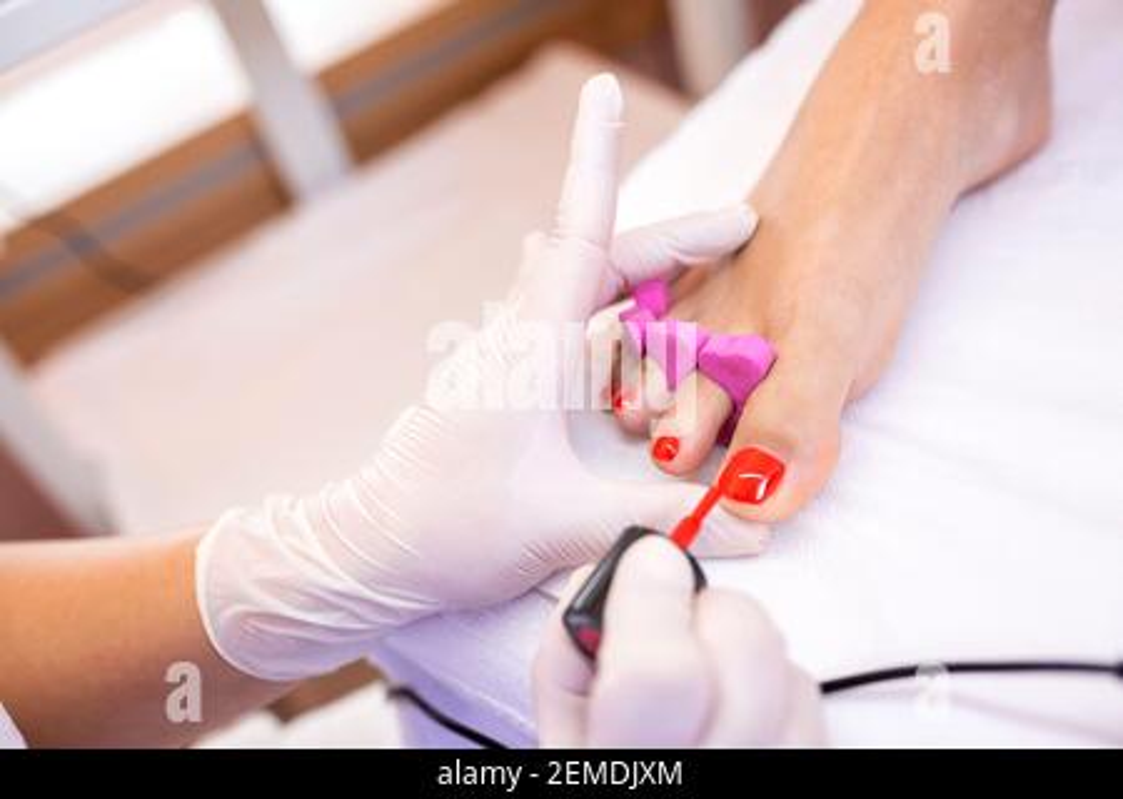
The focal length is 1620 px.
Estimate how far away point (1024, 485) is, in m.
0.461
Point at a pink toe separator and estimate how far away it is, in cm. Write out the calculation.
Location: (695, 348)
Endpoints: (630, 308), (754, 388)
Size in the image = sqrt((754 - 630)^2 + (388 - 308)^2) = 148 px
Actual size ≈ 4.5 cm
Depth = focal length * actual size / size in the image = 1620 * 4.5 / 148 = 49.3 cm
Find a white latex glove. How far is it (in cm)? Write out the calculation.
Location: (462, 465)
Endpoints: (263, 675), (742, 205)
Size in the image = sqrt((742 - 263)^2 + (675 - 205)^2) = 671 px
Actual size ≈ 19.9 cm
Depth = focal length * actual size / size in the image = 1620 * 19.9 / 671 = 48.0 cm
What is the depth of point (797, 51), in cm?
60.9
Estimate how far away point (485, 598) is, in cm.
47.8
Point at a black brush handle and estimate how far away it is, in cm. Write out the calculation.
Location: (600, 588)
Endpoints: (570, 635), (660, 533)
Size in the image = sqrt((660 - 570)^2 + (635 - 533)^2) = 136 px
Actual size ≈ 3.4 cm
Depth = focal length * actual size / size in the image = 1620 * 3.4 / 136 = 40.5 cm
